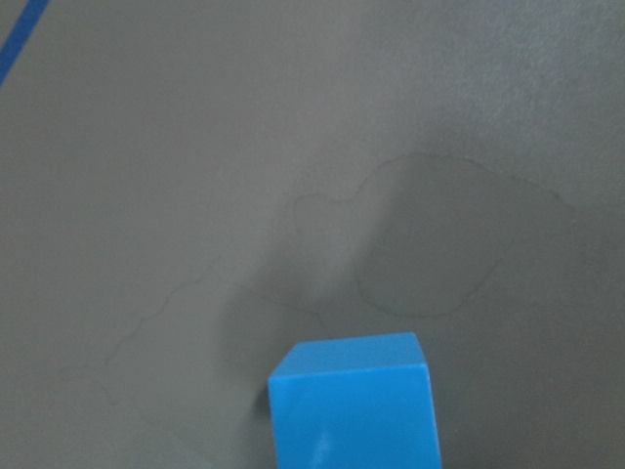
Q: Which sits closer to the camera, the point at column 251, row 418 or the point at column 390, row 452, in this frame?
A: point at column 390, row 452
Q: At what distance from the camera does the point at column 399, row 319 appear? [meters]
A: 0.172
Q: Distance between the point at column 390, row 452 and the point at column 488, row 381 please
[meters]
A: 0.067
